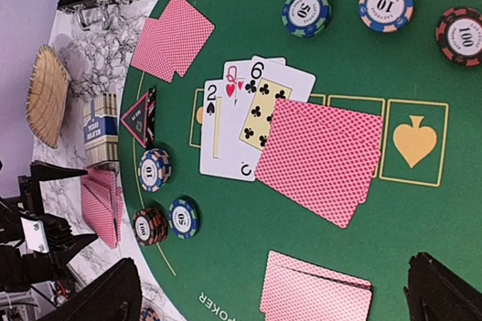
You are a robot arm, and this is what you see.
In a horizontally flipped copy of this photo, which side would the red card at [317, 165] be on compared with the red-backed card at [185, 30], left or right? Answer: Left
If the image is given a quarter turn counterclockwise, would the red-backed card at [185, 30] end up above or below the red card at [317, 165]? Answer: Below
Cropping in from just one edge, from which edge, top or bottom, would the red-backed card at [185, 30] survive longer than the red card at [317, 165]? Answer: Bottom
